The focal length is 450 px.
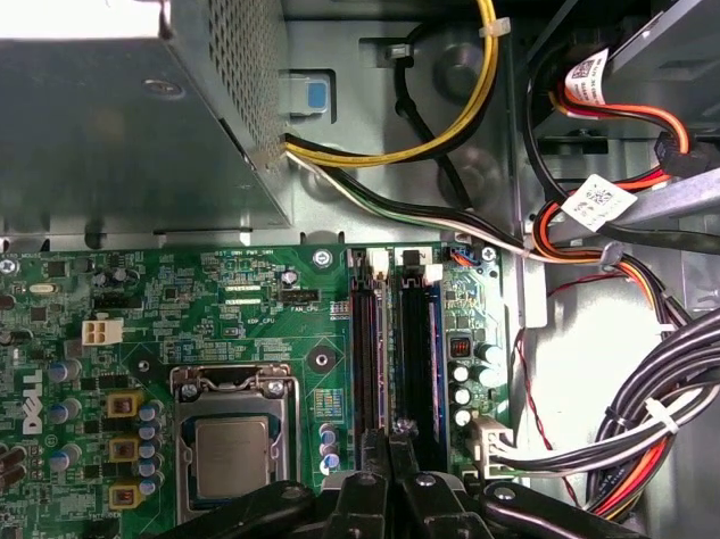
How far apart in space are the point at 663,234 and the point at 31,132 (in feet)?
0.531

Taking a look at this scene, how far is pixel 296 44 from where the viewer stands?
0.213 meters

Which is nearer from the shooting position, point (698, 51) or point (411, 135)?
point (698, 51)

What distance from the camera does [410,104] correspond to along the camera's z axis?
0.211 m

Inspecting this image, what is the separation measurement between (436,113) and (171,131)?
15.4 cm

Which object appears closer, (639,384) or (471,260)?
(639,384)

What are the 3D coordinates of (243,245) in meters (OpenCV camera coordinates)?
(-0.051, -0.011, 0.198)

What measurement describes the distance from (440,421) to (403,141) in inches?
4.92

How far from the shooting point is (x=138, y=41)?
0.183 feet

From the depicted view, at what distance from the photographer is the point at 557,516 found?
8.9 cm

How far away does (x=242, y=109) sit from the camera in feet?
0.333

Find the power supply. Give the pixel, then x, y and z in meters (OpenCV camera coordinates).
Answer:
[109,133], at (-0.048, -0.026, 0.085)

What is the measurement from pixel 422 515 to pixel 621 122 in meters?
0.182

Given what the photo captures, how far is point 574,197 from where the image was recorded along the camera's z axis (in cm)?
13.2

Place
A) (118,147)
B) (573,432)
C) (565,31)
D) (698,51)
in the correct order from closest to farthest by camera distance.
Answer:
(118,147) → (698,51) → (565,31) → (573,432)

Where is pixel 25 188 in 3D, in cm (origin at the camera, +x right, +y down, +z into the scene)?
(-9.1, -2.2, 12.1)

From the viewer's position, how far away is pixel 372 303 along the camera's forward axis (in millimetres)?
191

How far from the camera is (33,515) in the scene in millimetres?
182
